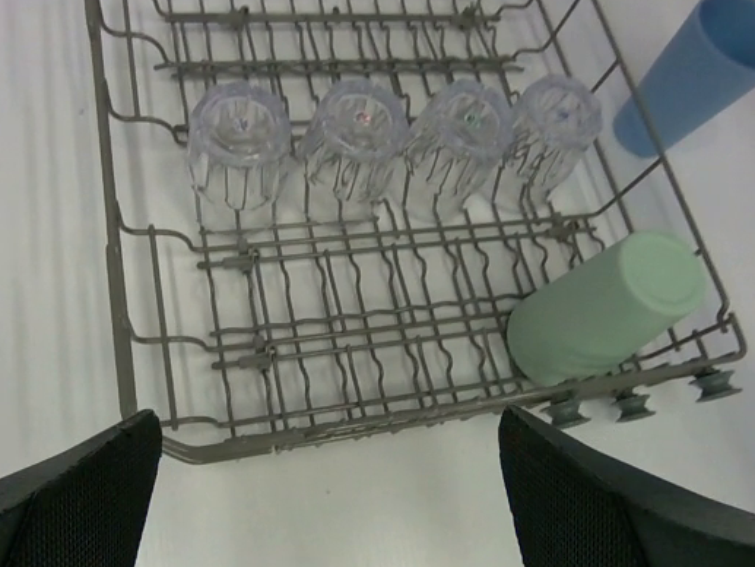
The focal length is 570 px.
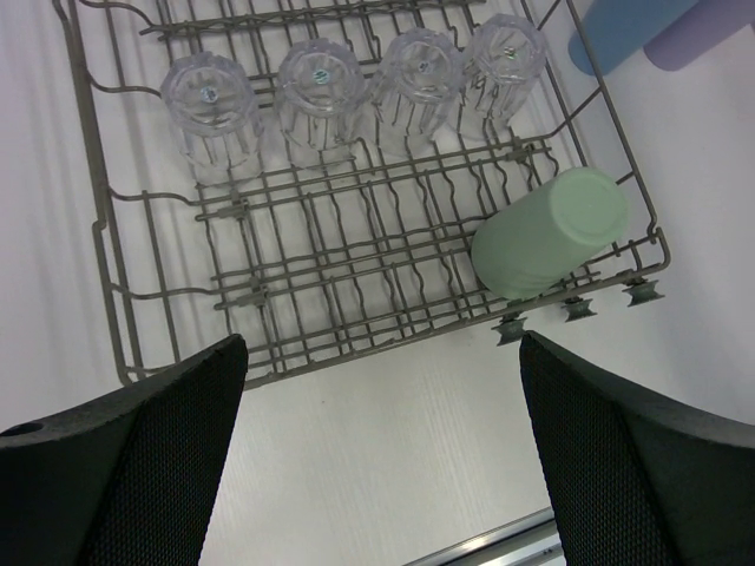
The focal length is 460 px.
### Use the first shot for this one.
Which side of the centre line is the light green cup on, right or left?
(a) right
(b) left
a

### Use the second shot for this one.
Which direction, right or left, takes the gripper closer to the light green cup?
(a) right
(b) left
a

